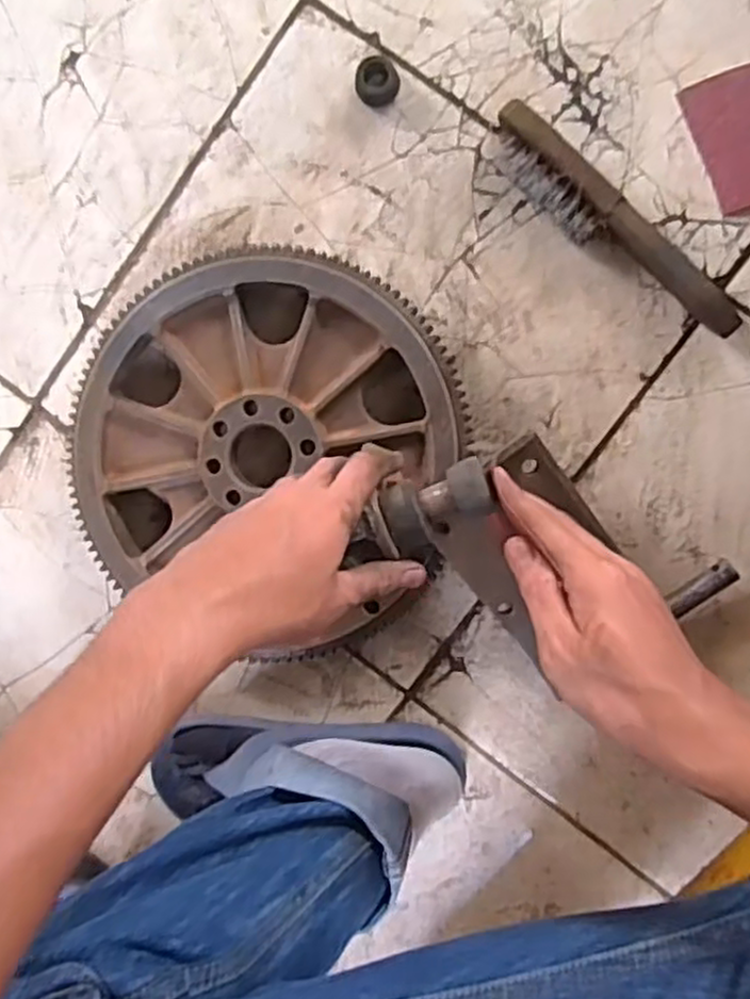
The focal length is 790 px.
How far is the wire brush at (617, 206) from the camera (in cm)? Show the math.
Edges: (502, 110), (734, 331)
Physical span across the line of sight ≈ 24.3 cm
Span in the image = sqrt((734 - 502)^2 + (331 - 110)^2) = 320 px
Distance = focal length * physical span / span in the image = 790 * 24.3 / 320 = 60.0 cm
